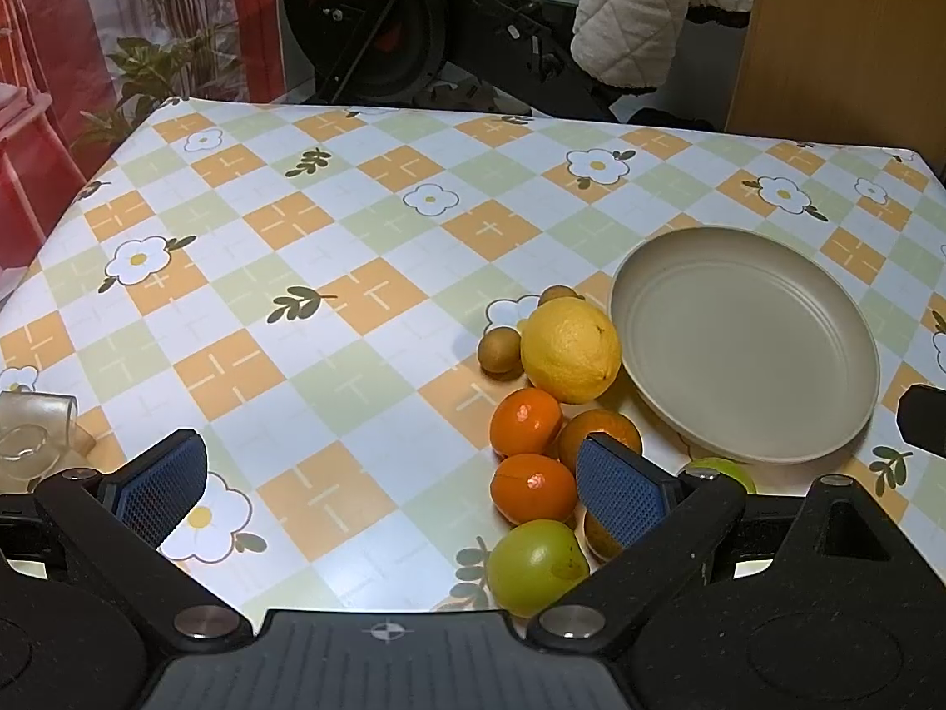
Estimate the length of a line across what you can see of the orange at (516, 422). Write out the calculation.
Real span: about 4.0 cm
Opposite edges: (489, 426), (563, 416)
Span in pixels = sqrt((563 - 489)^2 + (426 - 416)^2) = 75 px
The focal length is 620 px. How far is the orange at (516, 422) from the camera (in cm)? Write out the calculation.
Depth = focal length * real span / span in pixels = 620 * 4.0 / 75 = 33.1 cm
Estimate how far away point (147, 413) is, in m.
0.36
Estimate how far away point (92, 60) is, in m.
0.88
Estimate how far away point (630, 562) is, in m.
0.07
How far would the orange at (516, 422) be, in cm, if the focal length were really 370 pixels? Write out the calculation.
Depth = focal length * real span / span in pixels = 370 * 4.0 / 75 = 19.7 cm
